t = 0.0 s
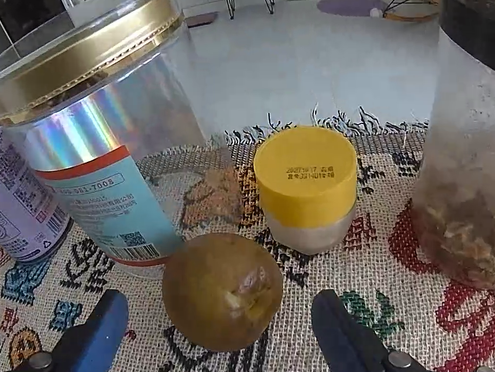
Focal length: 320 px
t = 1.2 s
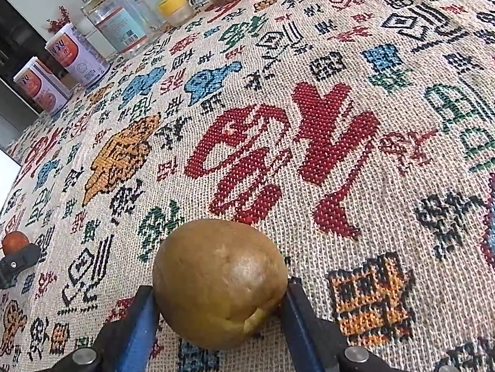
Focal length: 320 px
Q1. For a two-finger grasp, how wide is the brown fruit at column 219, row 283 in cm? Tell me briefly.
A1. Approximately 4.6 centimetres.

